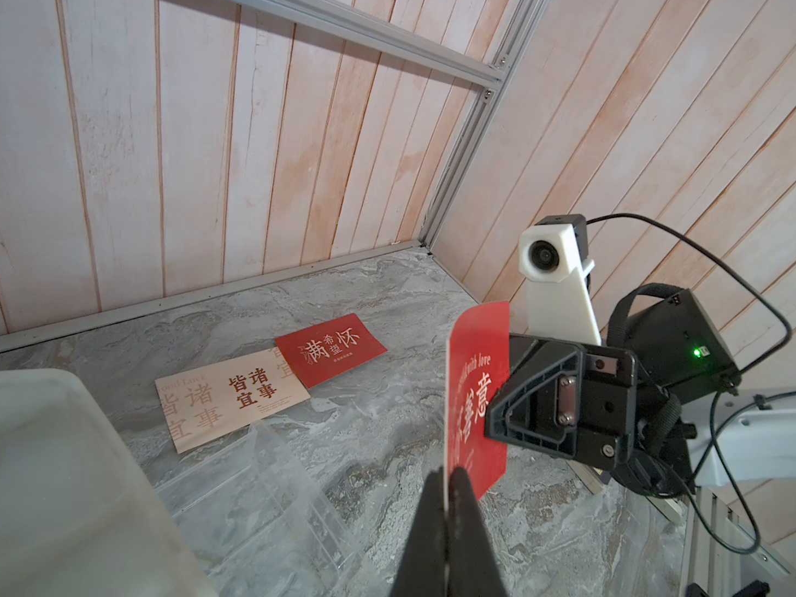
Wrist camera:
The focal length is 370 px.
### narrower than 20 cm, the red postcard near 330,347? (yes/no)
Yes.

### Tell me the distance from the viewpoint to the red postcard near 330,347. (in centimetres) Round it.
54

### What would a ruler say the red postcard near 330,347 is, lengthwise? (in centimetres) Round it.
13

